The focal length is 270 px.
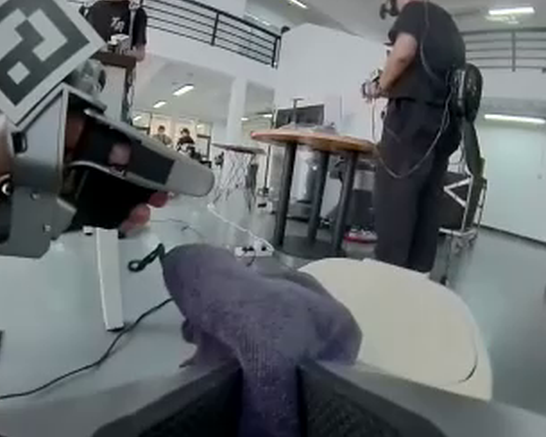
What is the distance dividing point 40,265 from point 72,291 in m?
0.36

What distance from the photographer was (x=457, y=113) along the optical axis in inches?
41.97

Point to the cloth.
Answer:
(256, 314)

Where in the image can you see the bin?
(412, 321)

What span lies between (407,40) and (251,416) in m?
1.45

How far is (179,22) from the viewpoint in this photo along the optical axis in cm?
449.5

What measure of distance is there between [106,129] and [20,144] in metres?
0.05

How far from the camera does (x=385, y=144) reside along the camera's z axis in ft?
4.20

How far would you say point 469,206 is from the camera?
228.3 cm

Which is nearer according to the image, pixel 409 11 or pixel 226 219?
pixel 409 11

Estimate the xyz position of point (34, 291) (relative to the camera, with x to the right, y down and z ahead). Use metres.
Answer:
(-0.924, 0.277, 0.819)

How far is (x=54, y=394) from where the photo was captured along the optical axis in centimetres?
43.7

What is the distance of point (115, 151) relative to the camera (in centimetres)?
15.6

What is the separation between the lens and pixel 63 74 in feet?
0.37

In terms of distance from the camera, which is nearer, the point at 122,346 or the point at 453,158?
the point at 122,346

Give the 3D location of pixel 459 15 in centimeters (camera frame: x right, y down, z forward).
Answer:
(495.9, -542.6, 539.0)

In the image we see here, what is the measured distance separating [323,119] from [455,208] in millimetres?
2621

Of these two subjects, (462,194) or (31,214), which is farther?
(462,194)

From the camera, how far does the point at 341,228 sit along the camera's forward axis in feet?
5.75
